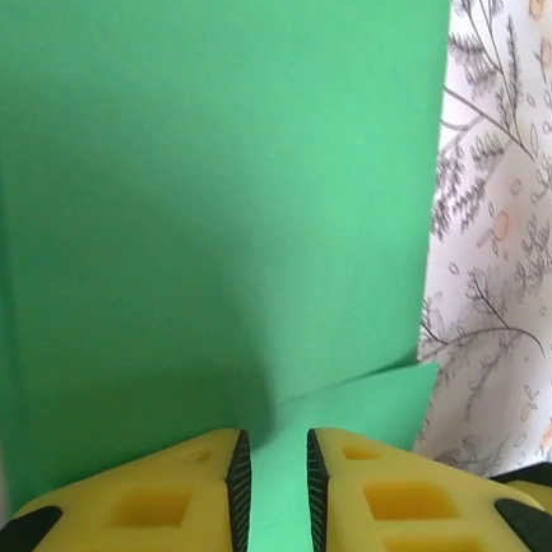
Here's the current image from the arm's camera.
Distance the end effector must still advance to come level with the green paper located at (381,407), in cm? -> 2.5 cm.
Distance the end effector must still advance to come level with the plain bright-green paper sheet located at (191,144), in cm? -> 0.7 cm.
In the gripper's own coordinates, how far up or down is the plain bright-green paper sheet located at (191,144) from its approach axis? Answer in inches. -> Up by 2.2 in.
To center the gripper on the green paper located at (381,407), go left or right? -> Right.
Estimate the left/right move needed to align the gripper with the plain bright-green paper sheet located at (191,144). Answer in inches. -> Left by 0.5 in.
